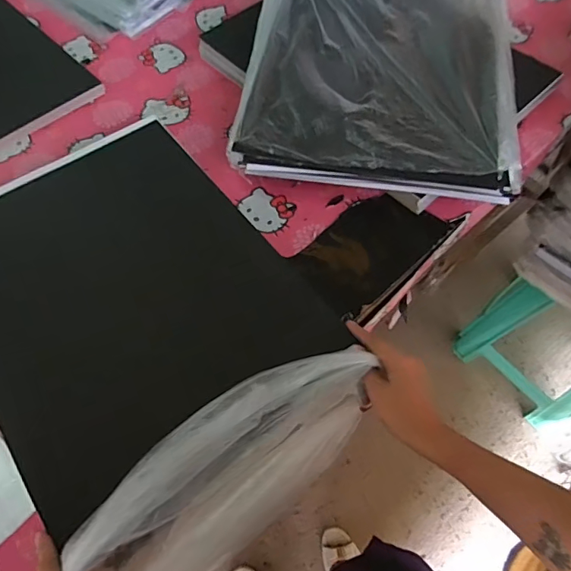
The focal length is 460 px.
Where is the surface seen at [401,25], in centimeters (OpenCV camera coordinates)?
(20.4, -45.8, 82.3)

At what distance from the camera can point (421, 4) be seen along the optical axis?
840 mm

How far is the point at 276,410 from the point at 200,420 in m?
0.09

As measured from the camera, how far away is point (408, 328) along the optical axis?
4.978 ft

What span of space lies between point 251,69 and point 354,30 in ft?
0.66

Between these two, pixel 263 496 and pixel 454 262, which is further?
pixel 454 262

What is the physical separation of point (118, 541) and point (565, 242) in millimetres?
935

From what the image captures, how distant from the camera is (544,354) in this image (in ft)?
5.22

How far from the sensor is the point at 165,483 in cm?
44.1

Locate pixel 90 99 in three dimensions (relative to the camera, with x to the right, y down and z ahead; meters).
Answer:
(-0.350, -0.335, 0.831)

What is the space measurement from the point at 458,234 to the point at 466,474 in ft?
1.31

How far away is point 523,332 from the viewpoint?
5.268ft

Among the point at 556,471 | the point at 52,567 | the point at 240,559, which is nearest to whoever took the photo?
the point at 52,567

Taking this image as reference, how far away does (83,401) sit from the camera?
552 millimetres

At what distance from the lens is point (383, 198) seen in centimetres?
71.7

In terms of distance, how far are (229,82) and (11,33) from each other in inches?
18.60

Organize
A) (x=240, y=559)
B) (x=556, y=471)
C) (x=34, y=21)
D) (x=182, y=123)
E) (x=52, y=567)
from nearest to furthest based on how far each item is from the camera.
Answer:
(x=52, y=567), (x=182, y=123), (x=34, y=21), (x=240, y=559), (x=556, y=471)

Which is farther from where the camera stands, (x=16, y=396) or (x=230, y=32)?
(x=230, y=32)

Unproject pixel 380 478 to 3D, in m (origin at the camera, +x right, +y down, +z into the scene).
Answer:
(0.283, 0.575, 1.383)

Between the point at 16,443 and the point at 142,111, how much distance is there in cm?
57.4

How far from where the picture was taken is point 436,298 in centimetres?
168.7

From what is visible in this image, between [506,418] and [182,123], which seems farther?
[506,418]

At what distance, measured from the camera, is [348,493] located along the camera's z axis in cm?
135.8
